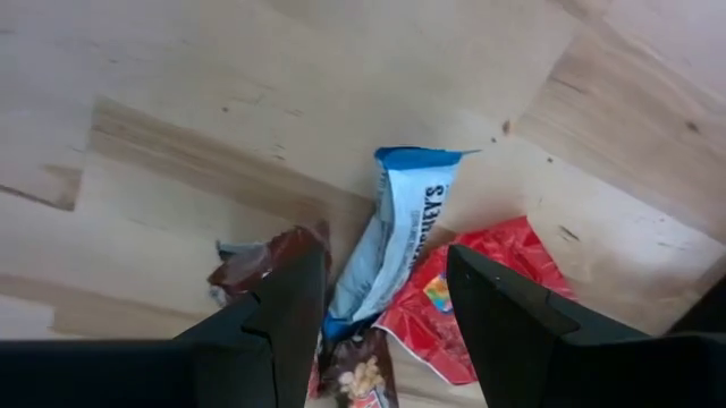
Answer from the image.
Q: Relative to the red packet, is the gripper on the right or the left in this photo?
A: left
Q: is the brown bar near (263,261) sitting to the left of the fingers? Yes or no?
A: yes
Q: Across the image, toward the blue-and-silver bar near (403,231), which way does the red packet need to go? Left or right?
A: left
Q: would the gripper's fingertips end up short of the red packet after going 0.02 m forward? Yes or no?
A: yes
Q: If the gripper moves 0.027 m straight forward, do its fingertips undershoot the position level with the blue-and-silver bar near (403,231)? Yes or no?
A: no
